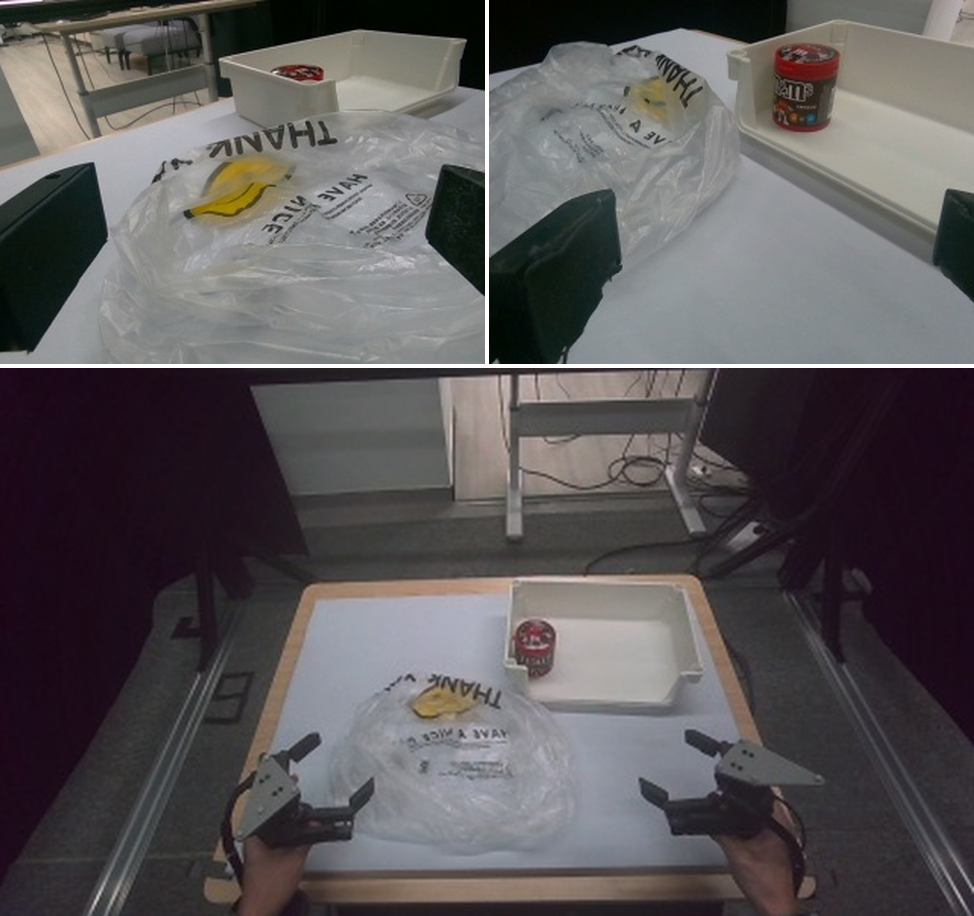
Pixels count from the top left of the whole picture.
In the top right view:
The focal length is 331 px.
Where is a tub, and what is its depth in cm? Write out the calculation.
Location: (806, 85)
Edges: (804, 131), (807, 43)
Size in pixels = √((807 - 804)² + (131 - 43)²) = 88 px
Actual size ≈ 8.8 cm
Distance = focal length × actual size / size in pixels = 331 × 8.8 / 88 = 33.1 cm
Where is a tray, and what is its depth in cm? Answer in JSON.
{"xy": [910, 220], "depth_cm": 23.2}
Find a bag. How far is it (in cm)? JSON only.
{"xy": [577, 143], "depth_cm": 31.9}
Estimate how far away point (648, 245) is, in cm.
20.0
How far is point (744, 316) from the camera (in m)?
0.19
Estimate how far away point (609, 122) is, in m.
0.34
